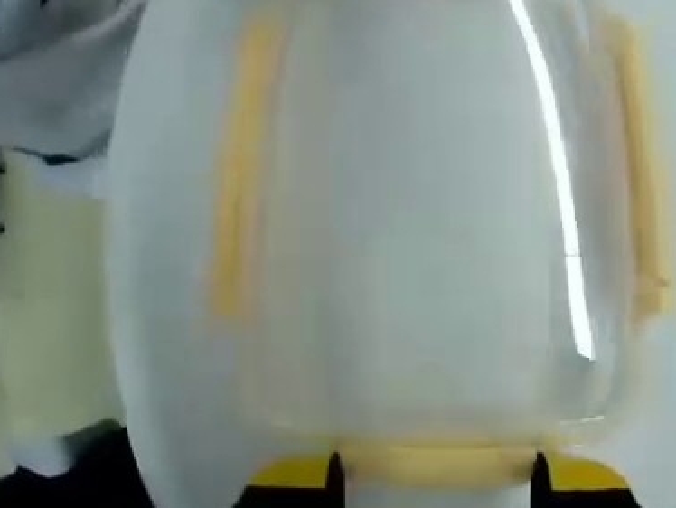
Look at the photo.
is the point at <159, 252> nearer to camera compared to the point at <573, 129>
No
is the point at <508, 369> nearer to camera compared to the point at <272, 98>
Yes
Determine the distance from the point at <573, 129> to the point at <302, 111>. (in cm) Use a full sentence.
Between the point at <573, 129> and the point at <302, 111>, the distance is 10.9 cm.
Tell me how far into the scene the point at <302, 111> sits, measured from the camera. (in cm) Use a full sentence.
The image puts the point at <302, 111> at a depth of 14.9 cm.
